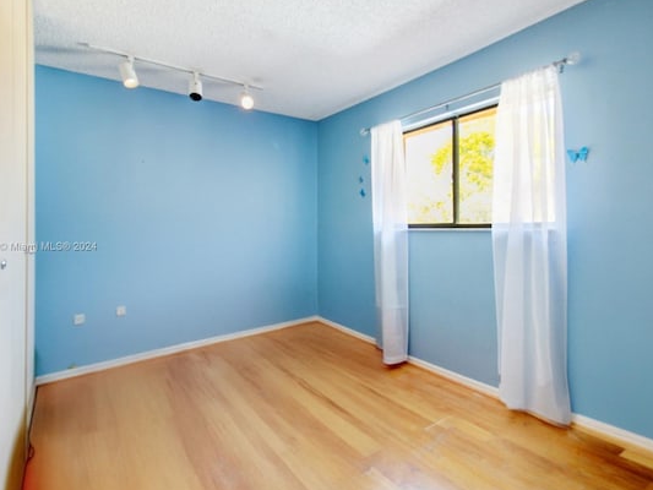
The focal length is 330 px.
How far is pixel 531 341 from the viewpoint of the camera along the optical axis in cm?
212

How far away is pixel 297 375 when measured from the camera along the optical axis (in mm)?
2736

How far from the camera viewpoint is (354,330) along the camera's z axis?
3.71 metres

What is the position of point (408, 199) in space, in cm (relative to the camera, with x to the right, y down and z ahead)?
(78, -43, 313)

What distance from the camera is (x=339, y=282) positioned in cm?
392

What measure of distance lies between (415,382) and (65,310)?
9.57 ft

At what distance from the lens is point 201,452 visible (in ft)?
5.95

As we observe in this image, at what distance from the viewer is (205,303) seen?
3475mm

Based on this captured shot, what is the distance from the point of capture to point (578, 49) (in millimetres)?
1962

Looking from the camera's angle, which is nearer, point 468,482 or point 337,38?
point 468,482

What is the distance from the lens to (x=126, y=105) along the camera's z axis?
9.91 feet

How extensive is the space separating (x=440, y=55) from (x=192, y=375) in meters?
3.23

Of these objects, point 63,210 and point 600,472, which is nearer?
point 600,472

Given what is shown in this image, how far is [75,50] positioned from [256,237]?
7.06ft

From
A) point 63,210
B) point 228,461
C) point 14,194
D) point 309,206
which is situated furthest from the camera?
point 309,206

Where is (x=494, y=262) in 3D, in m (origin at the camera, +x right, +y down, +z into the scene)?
(1.18, 0.13, 2.32)

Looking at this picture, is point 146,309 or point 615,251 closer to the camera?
point 615,251

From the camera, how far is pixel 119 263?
9.90ft

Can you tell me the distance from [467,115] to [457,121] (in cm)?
9

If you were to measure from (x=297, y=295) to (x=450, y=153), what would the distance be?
2396 mm

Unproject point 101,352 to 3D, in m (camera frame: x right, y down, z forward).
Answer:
(-1.96, 0.94, 2.93)

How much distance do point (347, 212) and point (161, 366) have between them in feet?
7.78

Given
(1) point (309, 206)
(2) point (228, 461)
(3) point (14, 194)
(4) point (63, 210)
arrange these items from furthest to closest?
1. (1) point (309, 206)
2. (4) point (63, 210)
3. (2) point (228, 461)
4. (3) point (14, 194)
